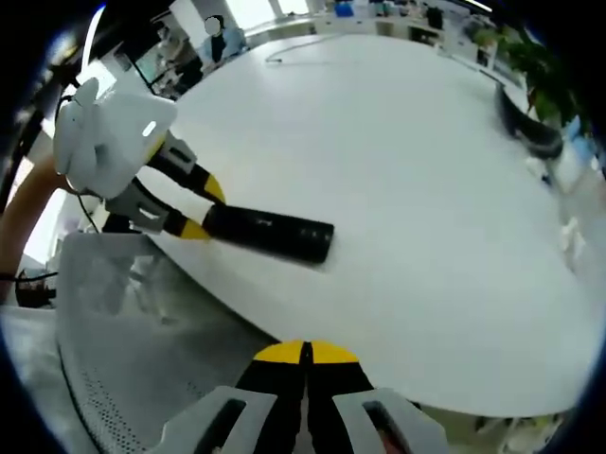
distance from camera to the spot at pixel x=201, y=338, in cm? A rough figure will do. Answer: Estimated at 17 cm.
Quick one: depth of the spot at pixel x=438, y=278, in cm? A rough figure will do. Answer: It's roughly 15 cm from the lens.
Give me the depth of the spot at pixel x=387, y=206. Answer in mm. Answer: Roughly 183 mm.
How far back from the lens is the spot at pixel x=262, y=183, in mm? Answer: Roughly 228 mm.
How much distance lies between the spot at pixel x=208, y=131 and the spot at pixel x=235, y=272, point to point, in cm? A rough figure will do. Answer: About 31 cm apart.
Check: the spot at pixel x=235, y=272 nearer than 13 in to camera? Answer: Yes
